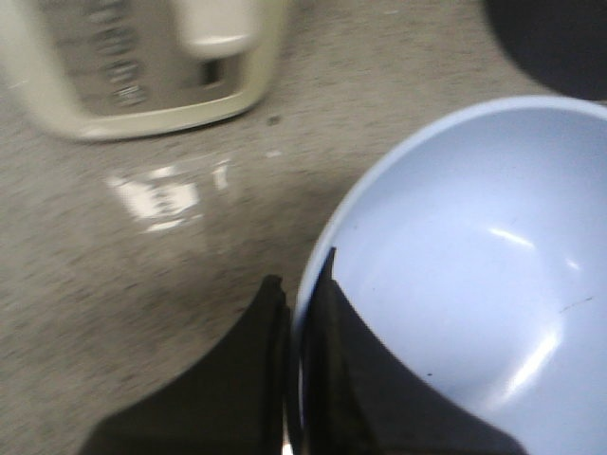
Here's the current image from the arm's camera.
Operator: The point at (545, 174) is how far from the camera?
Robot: 15.7 centimeters
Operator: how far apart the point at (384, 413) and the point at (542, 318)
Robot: 13.0 centimeters
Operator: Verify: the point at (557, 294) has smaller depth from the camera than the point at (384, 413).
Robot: No
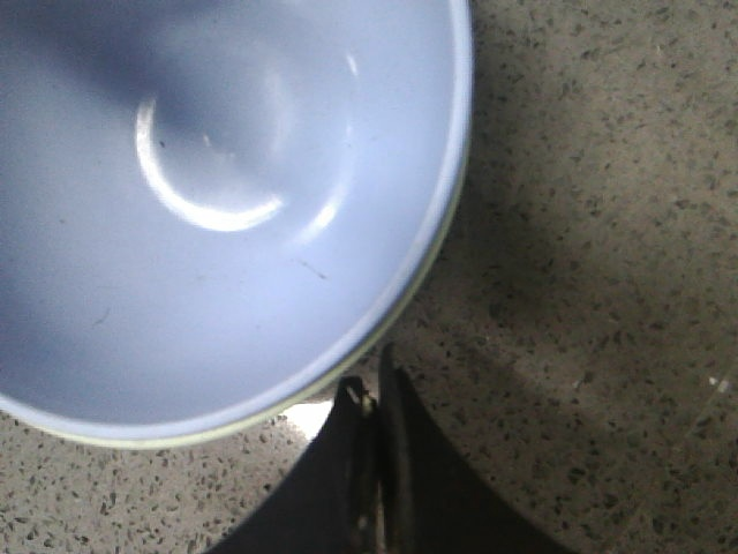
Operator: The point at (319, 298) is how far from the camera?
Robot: 13.9 centimeters
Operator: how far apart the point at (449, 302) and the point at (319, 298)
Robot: 4.2 centimeters
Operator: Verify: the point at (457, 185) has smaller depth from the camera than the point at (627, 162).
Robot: Yes
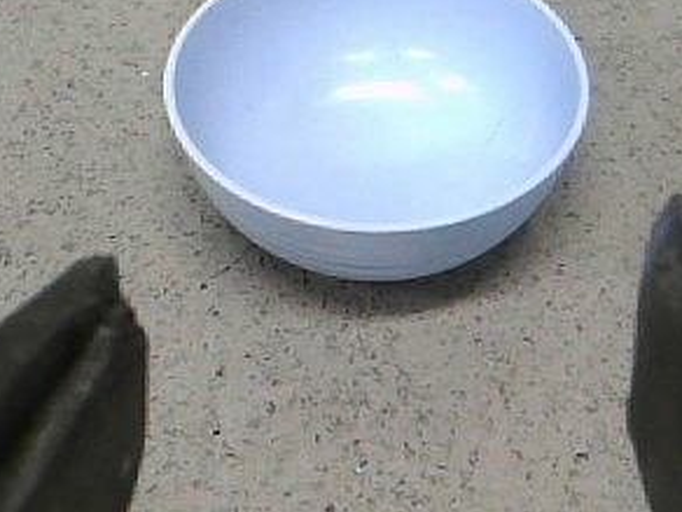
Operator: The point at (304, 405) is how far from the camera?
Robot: 34.5 centimeters
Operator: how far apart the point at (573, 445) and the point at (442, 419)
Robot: 3.8 centimeters
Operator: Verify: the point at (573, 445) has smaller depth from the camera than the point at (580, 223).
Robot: Yes
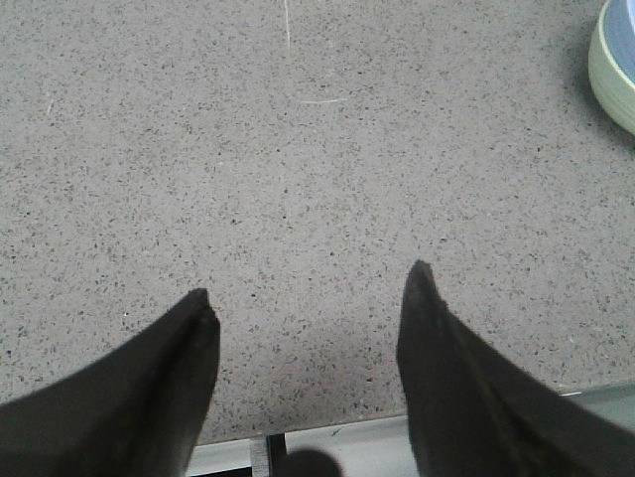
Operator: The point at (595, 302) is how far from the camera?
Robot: 29.5 centimeters
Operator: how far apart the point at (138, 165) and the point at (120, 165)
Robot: 1.2 centimeters
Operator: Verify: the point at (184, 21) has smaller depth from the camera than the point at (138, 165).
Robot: No
